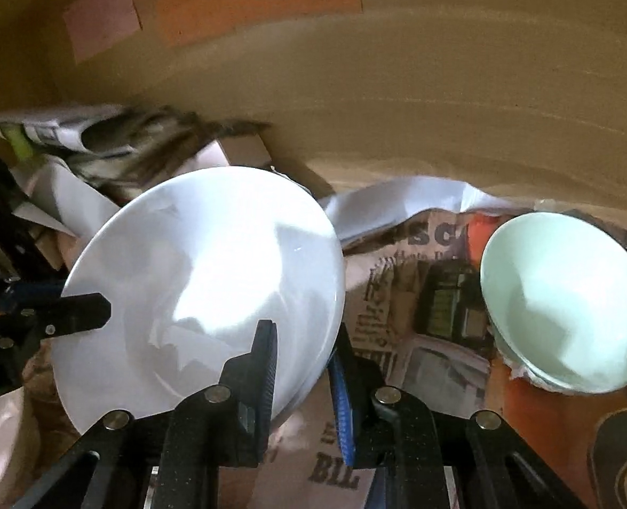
Please tell me the depth of the pale green bowl near (x=568, y=298) as seen from the camera. Use mm. Roughly is fine. Return JSON.
Answer:
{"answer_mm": 201}
From where this photo was taken, how far away is the wooden back wall near (x=467, y=85) in mm? Roughly is fine. Return JSON.
Answer:
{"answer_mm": 216}
How far off is the pale green bowl near (x=568, y=298) from the wooden back wall near (x=467, y=85) in mm? Roughly is fine. Return JSON.
Answer:
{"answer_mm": 184}
what depth is the spot at pixel (x=562, y=261) at
Use mm. Roughly is fine. Return JSON.
Answer:
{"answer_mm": 205}
